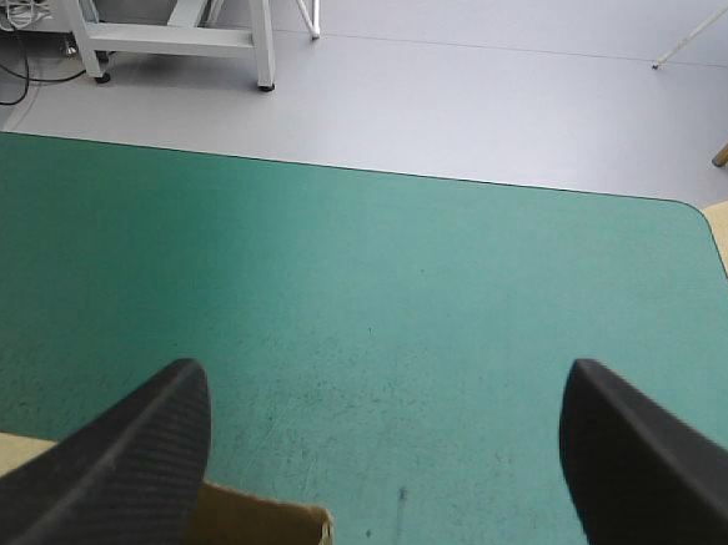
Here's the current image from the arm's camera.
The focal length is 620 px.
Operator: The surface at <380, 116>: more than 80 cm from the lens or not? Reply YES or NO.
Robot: YES.
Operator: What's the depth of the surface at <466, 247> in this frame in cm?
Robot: 63.0 cm.
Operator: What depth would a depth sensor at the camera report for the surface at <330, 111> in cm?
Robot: 179.5 cm.
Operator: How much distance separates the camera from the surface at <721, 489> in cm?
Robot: 7.6 cm.
